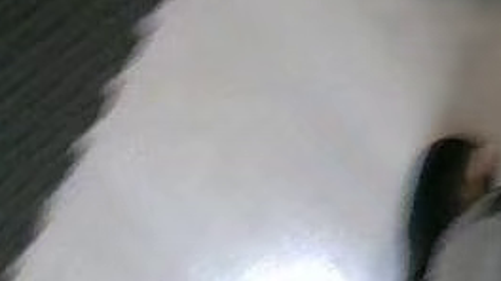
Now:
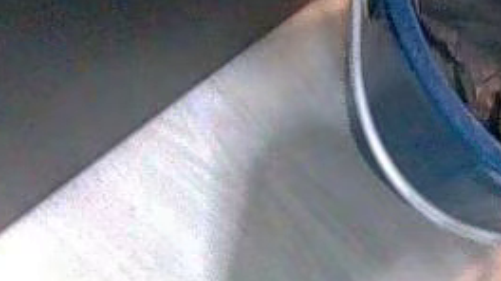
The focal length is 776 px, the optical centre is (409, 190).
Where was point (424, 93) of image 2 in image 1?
out of view
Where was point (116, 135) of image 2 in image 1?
out of view
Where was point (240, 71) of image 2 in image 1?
out of view
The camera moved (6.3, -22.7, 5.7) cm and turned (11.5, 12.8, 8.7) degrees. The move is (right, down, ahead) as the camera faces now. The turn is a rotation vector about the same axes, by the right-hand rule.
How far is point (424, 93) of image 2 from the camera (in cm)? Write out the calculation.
In image 1: out of view, so can't triangulate
Depth by eye ≈ 39.6 cm
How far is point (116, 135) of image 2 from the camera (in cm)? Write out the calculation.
In image 1: out of view, so can't triangulate
Depth by eye ≈ 57.9 cm
